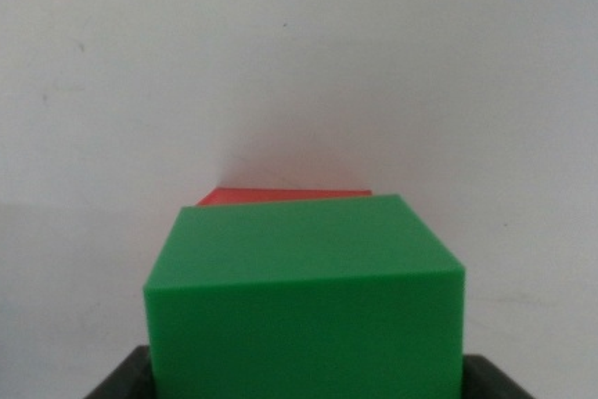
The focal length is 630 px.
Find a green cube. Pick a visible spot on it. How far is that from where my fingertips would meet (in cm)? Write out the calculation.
Where the fingertips would meet: at (307, 396), depth ≈ 11.9 cm
Green cube: at (305, 291), depth ≈ 9.8 cm
Ahead = object depth - fingertip depth = 9.8 - 11.9 = -2.1 cm
Right of the fingertips ≈ -0.2 cm
Down from the fingertips ≈ -2.2 cm
Total distance = √(ahead² + right² + down²) = √((-2.1)² + (-0.2)² + (-2.2)²) = 3.0 cm
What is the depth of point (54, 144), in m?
0.202
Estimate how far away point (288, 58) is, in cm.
19.0
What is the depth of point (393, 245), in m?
0.115
